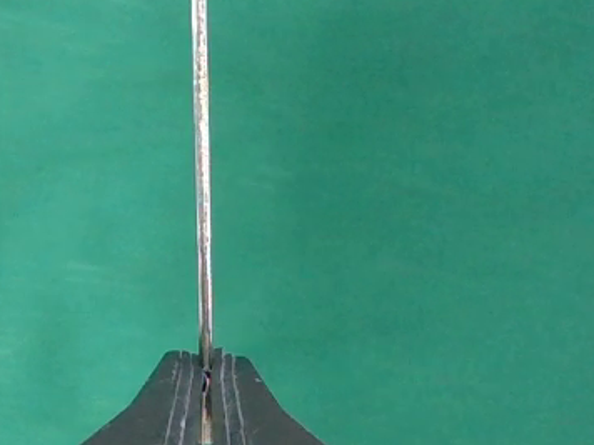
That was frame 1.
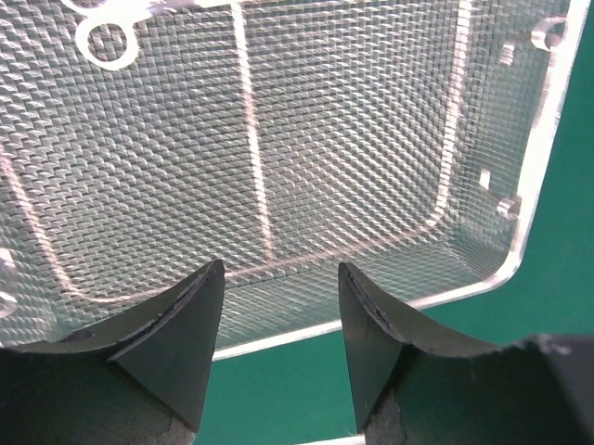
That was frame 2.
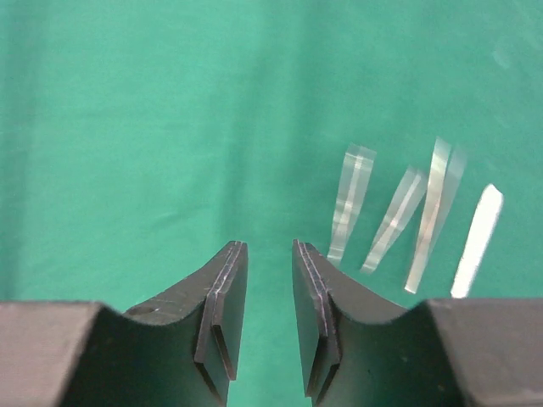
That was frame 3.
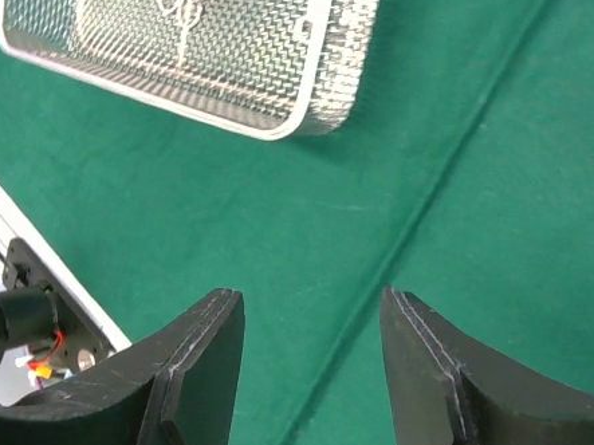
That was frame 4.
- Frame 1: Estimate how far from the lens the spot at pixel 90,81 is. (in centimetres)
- Approximately 24.4 cm.
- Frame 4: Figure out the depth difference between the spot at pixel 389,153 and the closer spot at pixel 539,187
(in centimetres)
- Around 5.1 cm, I think.
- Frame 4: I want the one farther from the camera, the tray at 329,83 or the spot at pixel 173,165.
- That's the spot at pixel 173,165.
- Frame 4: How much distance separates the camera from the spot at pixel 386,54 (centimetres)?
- Approximately 32.8 cm.
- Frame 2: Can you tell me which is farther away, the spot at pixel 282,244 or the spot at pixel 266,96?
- The spot at pixel 282,244, by depth.
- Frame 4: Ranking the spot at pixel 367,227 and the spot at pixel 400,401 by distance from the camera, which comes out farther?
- Farther: the spot at pixel 367,227
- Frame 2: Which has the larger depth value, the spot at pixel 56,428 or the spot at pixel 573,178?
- That's the spot at pixel 573,178.
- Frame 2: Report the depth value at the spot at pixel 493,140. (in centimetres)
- Somewhere near 26.5 cm.
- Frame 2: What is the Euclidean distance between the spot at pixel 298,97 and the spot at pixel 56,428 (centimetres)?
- They're about 22.9 cm apart.
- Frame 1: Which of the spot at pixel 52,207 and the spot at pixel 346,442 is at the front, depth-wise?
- The spot at pixel 52,207, it seems.
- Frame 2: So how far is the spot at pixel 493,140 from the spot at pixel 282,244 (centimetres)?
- Close to 17.7 cm.
